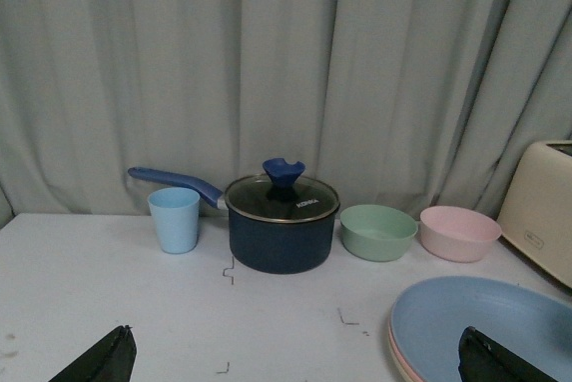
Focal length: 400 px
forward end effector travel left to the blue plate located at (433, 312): 0.297m
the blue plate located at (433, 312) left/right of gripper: right
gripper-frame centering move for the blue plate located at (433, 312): right 0.211m, down 0.239m
